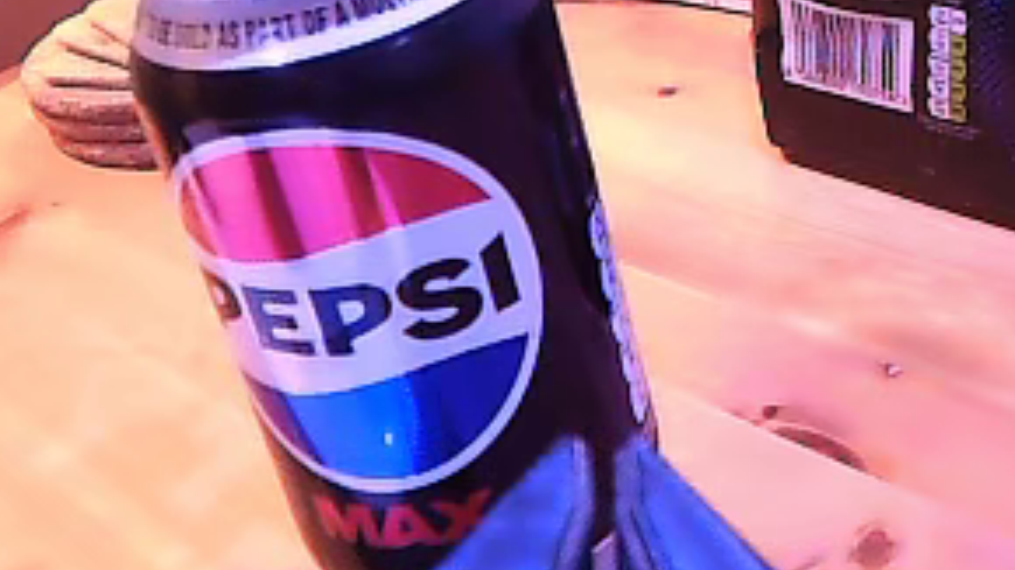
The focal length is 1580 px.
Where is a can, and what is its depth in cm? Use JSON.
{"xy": [362, 110], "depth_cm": 21.5}
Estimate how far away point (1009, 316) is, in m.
0.501
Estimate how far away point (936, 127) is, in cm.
55.0
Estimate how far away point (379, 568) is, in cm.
25.1
